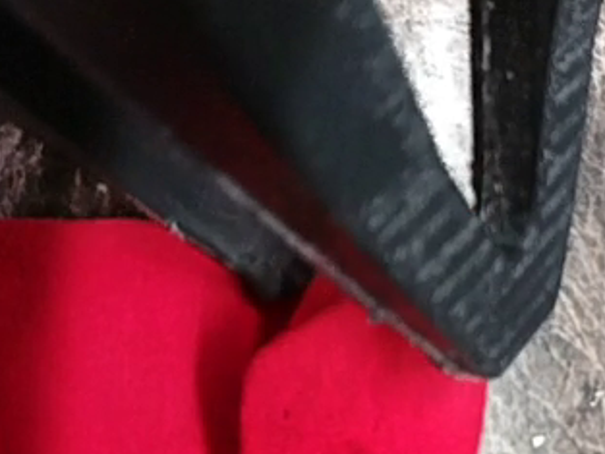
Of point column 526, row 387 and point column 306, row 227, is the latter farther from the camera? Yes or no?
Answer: no
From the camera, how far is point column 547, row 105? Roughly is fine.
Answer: 57 millimetres
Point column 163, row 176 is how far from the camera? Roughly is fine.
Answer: 74 millimetres
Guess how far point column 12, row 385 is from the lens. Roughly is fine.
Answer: 90 millimetres
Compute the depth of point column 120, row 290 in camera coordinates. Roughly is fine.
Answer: 93 millimetres
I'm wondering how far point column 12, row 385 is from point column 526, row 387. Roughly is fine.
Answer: 82 millimetres
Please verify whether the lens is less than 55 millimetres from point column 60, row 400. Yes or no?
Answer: no
